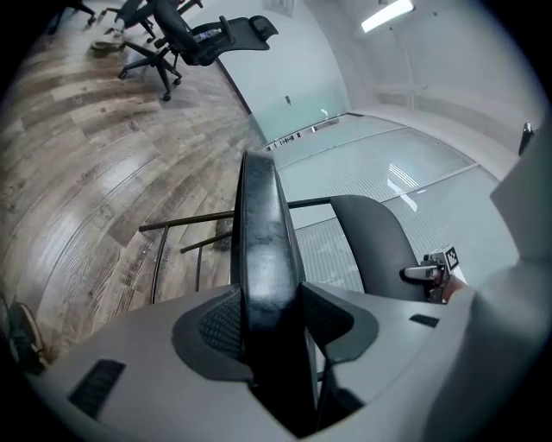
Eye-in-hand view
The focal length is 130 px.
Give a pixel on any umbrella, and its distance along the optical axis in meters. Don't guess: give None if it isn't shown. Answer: None
Point (360, 267) is how far from the camera? Answer: about 0.293 m
Let me know the depth of the backrest located at (375, 241). Don't guess: give None if it isn't shown. Answer: about 0.303 m
